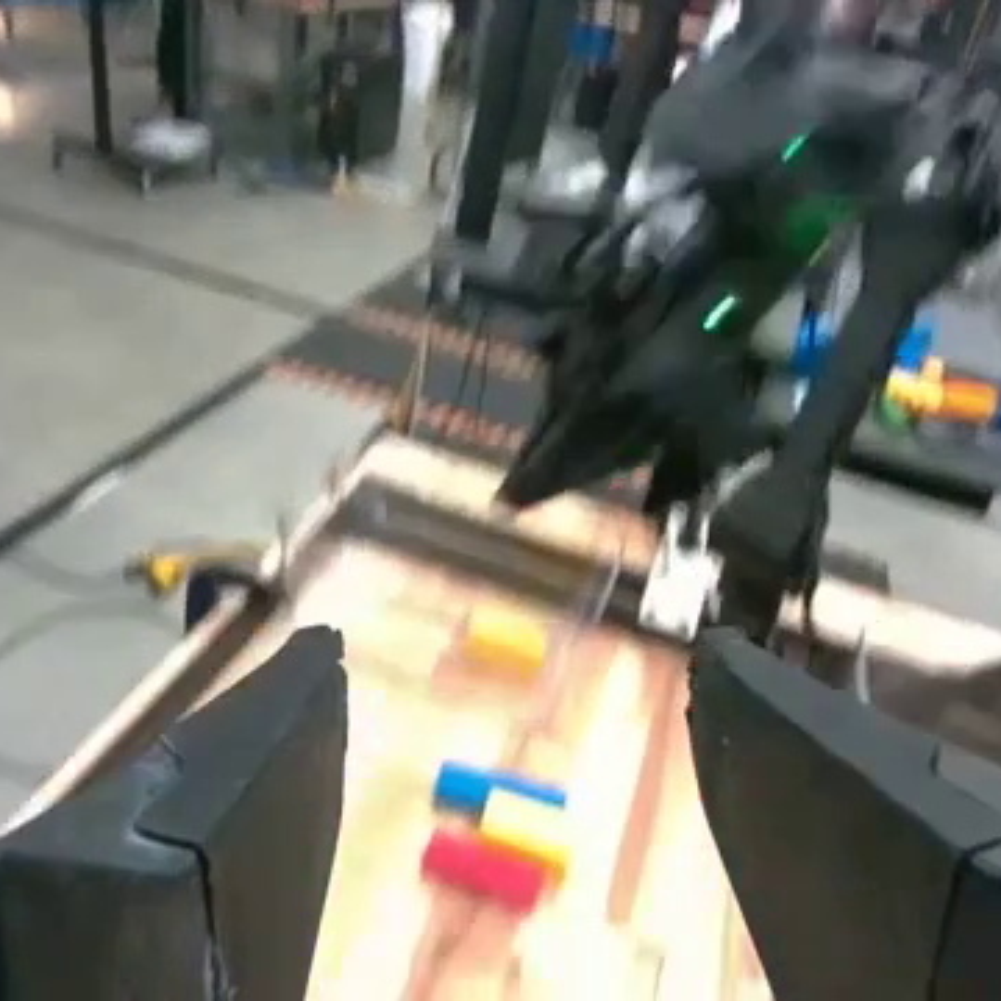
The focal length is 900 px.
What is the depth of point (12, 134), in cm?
477.9
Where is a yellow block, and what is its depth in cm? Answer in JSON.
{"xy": [521, 821], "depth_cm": 58.8}
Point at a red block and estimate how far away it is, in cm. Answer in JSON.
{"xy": [465, 863], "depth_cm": 57.2}
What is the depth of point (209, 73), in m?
4.933
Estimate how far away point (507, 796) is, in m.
0.603
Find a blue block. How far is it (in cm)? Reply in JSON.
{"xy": [465, 782], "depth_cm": 61.9}
